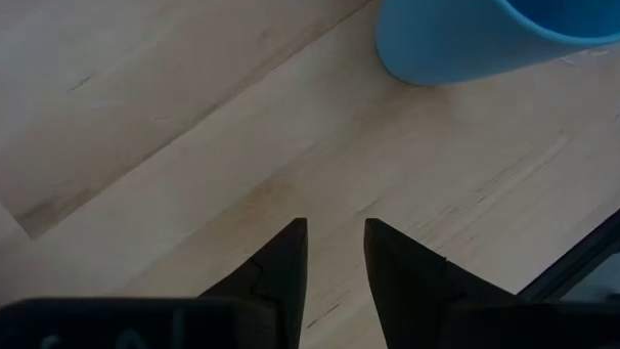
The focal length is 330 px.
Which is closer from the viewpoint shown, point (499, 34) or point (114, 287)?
point (499, 34)

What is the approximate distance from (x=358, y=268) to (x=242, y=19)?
15.3 centimetres

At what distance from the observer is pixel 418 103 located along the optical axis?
19.3 cm

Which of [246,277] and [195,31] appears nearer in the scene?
[246,277]

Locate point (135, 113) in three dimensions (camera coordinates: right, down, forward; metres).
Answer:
(-0.092, -0.032, 0.174)

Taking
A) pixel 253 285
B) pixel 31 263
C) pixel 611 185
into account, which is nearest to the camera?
pixel 253 285

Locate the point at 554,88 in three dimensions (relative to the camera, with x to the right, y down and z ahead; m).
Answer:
(0.150, -0.053, 0.204)

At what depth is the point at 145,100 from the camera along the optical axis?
0.573ft

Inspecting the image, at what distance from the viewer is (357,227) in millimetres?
191

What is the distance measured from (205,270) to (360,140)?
4.46 inches

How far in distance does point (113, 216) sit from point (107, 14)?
0.106m

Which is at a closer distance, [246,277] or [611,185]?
[246,277]

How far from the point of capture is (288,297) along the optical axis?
0.066 meters

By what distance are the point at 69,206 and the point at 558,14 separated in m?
0.244

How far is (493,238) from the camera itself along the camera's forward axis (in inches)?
7.93

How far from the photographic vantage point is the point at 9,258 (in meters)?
0.168

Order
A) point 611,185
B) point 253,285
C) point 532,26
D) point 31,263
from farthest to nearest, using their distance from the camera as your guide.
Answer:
1. point 611,185
2. point 31,263
3. point 532,26
4. point 253,285

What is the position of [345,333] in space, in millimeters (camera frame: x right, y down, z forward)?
(21, 93, 192)

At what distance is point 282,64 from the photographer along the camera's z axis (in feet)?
0.600

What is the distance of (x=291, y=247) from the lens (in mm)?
81

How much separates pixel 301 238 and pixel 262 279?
0.99 inches

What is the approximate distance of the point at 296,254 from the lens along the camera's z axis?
78 millimetres

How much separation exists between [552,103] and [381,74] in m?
0.111
